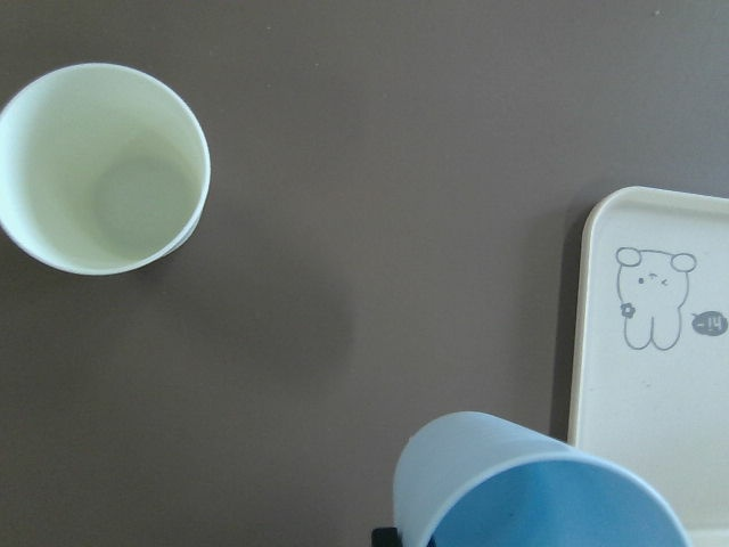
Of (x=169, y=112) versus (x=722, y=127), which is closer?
(x=169, y=112)

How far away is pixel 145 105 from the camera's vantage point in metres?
0.218

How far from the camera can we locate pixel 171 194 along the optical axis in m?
0.273

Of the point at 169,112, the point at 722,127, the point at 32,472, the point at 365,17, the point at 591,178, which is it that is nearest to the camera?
the point at 169,112

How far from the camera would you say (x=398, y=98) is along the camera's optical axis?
30.4 centimetres

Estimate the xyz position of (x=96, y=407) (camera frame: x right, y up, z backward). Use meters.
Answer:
(-0.135, -0.066, -0.266)

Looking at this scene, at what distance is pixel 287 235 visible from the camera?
0.288 meters

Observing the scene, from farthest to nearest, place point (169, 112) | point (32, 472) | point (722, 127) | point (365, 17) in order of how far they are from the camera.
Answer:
point (722, 127), point (365, 17), point (32, 472), point (169, 112)

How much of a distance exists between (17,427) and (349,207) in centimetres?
20.0

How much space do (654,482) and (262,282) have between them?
27.4 cm

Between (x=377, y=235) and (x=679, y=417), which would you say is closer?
(x=377, y=235)

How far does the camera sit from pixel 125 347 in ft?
0.884

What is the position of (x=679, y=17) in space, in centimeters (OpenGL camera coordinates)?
(20.8, 17.1, -34.8)

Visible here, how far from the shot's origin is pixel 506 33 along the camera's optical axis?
12.59 inches

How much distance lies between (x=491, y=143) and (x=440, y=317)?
0.108m

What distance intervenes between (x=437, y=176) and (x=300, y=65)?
99mm

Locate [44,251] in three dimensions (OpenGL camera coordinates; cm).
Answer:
(-11.7, 0.9, -19.4)

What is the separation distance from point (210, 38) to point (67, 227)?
0.124 metres

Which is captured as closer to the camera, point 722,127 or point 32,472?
point 32,472

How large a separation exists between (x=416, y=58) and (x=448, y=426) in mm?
206

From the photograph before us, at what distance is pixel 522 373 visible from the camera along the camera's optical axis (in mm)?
317

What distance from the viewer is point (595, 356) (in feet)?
1.069

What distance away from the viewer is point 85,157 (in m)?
0.250
